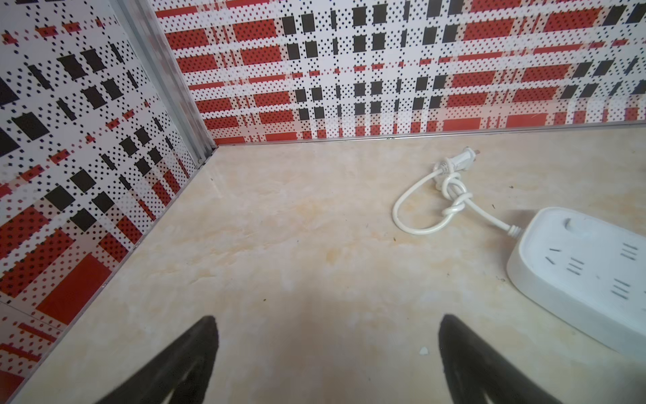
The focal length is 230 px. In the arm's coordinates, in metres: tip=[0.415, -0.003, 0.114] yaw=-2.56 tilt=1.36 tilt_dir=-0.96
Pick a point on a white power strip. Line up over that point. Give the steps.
White power strip: pixel (577, 260)
Where the gripper would land: (343, 400)
Gap right in the image ≈ 0.196 m
Gap up in the image ≈ 0.070 m
Image right, in the arm's axes = (cos(yaw), sin(yaw)) = (cos(-2.56), sin(-2.56)) = (-0.836, -0.549)
Image up, in the arm's axes = (-sin(yaw), cos(yaw)) = (0.549, -0.836)
Move = gap right · image right + gap up · image up = 0.196 · (-0.836, -0.549) + 0.070 · (0.549, -0.836) = (-0.125, -0.166) m
Target = tip + move = (0.415, -0.003) + (-0.125, -0.166) = (0.290, -0.169) m
Distance to move = √((-0.125)² + (-0.166)²) = 0.208 m
Lined up already (within 0.02 m)? 0.208 ≥ 0.02, so no
